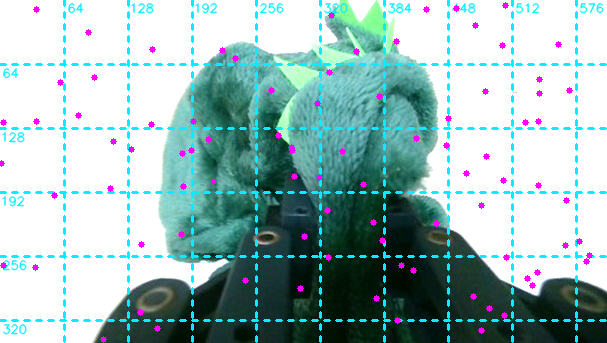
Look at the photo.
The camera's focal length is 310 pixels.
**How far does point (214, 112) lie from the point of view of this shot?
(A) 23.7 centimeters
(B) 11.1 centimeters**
B

